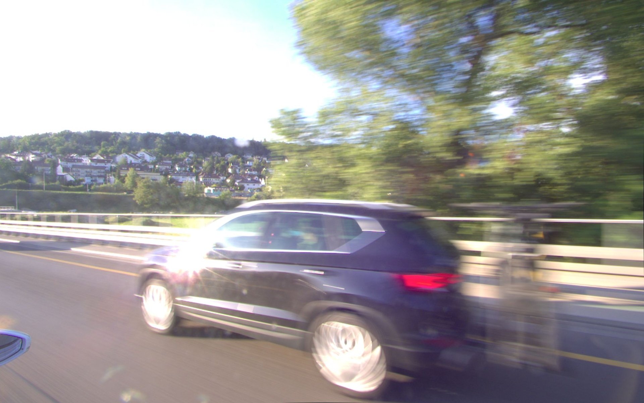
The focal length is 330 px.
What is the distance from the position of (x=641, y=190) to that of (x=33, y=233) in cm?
3122

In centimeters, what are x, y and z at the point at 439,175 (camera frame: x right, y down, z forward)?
(697, -185, 1956)

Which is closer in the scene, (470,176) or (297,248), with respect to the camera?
(297,248)

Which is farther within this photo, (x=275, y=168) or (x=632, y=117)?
(x=632, y=117)

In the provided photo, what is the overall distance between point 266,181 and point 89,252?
964 cm

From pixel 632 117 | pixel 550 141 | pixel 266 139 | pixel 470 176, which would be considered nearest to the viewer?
pixel 550 141

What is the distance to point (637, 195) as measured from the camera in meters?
15.4

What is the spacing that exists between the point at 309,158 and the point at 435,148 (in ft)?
22.0

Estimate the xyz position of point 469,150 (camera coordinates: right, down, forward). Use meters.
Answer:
(8.84, -3.31, 19.74)

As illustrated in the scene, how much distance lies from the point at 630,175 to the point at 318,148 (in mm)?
16559

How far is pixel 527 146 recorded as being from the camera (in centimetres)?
1514

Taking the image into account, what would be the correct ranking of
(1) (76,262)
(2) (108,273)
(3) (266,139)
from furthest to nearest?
(3) (266,139) → (1) (76,262) → (2) (108,273)

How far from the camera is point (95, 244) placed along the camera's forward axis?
43.4 feet

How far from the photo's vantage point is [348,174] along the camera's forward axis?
17640 millimetres

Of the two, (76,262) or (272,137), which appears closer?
(76,262)

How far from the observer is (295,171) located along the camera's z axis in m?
19.6

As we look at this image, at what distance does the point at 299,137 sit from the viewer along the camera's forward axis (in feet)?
58.7

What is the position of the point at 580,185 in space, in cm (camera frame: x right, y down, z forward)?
(1395, -114, 1777)

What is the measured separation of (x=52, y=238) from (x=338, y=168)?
560 inches

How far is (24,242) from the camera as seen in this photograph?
49.4 feet

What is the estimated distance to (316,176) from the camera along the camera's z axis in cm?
1904

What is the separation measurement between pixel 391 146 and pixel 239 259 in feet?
53.9

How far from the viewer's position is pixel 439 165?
19309mm
